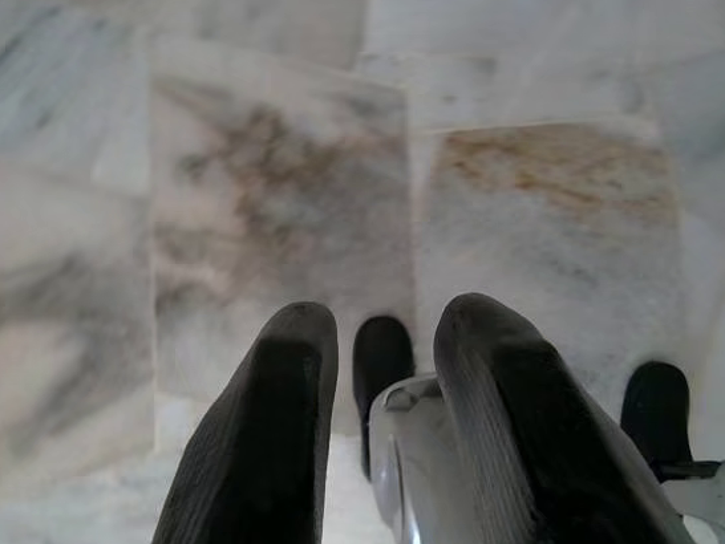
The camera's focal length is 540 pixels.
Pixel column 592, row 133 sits 66.2 cm from the camera.
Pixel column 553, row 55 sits 66.9 cm from the camera.
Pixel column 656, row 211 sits 65.6 cm from the camera.
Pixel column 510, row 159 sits 65.9 cm from the camera.
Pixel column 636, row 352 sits 64.5 cm from the camera.
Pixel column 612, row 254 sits 65.2 cm from the camera.
